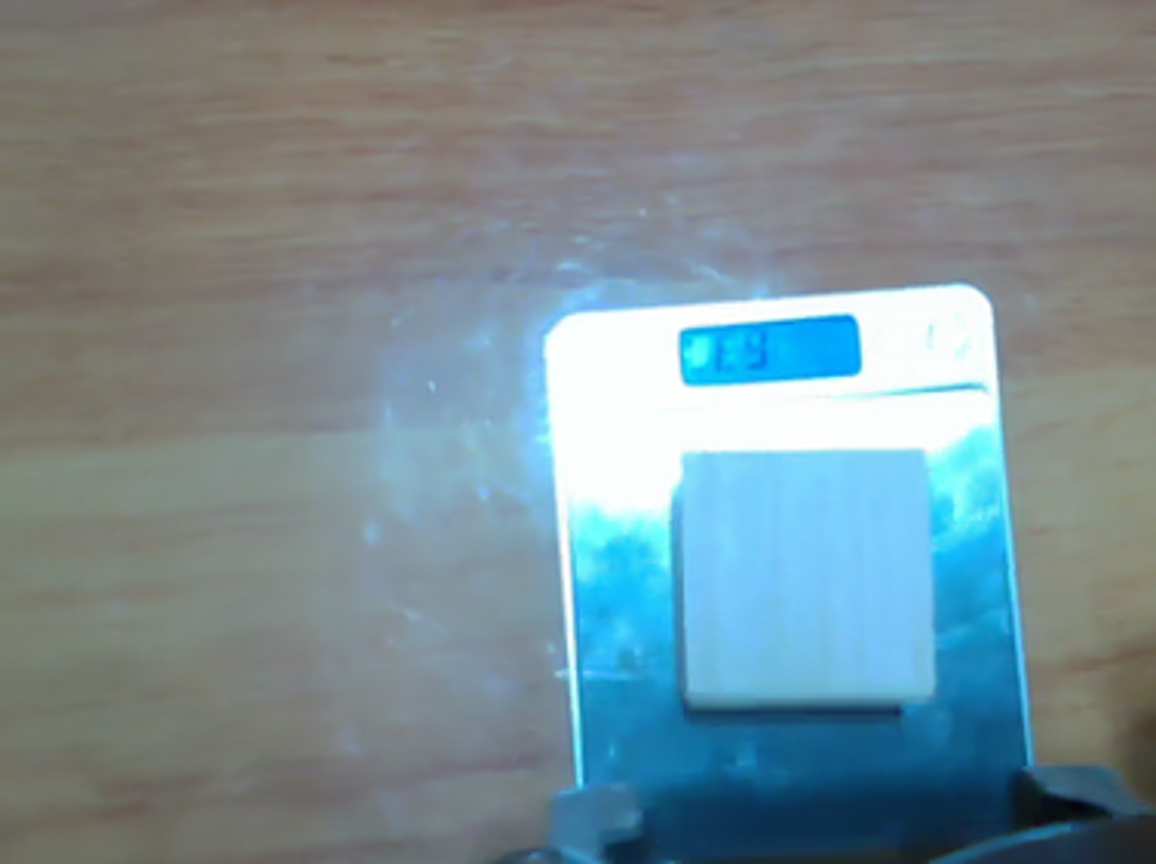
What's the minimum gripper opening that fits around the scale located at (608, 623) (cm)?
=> 10.4 centimetres
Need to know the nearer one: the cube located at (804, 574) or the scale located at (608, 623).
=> The cube
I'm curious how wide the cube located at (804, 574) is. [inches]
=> 1.9 inches
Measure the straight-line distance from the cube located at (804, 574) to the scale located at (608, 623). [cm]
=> 6.7 centimetres
